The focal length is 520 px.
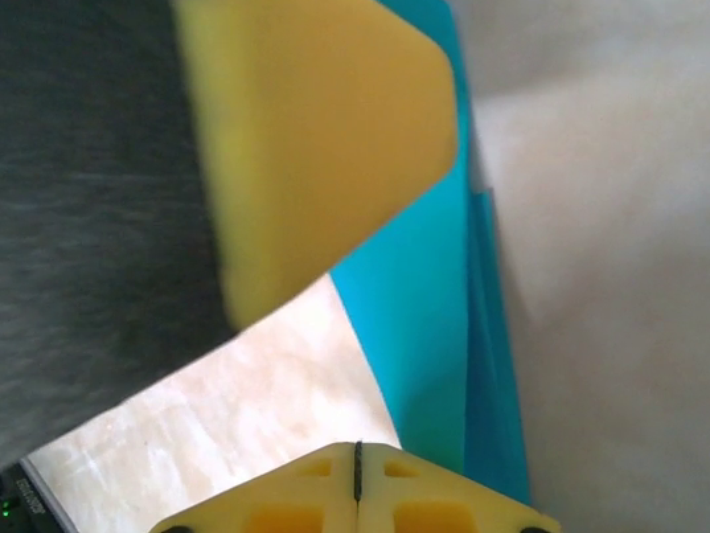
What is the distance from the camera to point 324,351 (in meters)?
0.127

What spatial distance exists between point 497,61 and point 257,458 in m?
0.124

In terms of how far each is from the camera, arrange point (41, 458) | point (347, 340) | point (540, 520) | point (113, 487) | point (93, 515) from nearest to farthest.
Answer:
1. point (540, 520)
2. point (347, 340)
3. point (113, 487)
4. point (93, 515)
5. point (41, 458)

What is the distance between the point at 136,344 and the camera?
44 millimetres

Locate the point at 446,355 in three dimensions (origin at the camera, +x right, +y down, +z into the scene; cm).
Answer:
(1.7, 1.7, 9.7)

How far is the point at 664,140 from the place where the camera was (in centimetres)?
7.2

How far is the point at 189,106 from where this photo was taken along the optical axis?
4.1cm

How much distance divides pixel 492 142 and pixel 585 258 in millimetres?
25

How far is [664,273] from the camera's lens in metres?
0.074

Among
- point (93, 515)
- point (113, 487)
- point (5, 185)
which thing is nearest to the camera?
point (5, 185)

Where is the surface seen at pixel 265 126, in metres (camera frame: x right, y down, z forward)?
(-0.008, -0.012, 0.044)

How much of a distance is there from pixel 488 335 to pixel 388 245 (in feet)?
0.090

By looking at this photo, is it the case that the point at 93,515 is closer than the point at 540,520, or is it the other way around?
the point at 540,520

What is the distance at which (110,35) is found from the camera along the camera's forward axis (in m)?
0.038

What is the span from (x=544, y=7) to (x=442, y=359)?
2.42 inches

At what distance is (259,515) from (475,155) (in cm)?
6.7

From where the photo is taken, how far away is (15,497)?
1.132ft

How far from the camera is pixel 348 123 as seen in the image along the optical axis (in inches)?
2.03

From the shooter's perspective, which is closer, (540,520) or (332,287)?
(540,520)

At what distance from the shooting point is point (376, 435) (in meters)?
0.118

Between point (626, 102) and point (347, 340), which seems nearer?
point (626, 102)

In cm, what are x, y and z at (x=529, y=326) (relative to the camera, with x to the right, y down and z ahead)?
(3.0, 1.0, 8.9)

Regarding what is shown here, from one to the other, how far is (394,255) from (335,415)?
0.152 feet
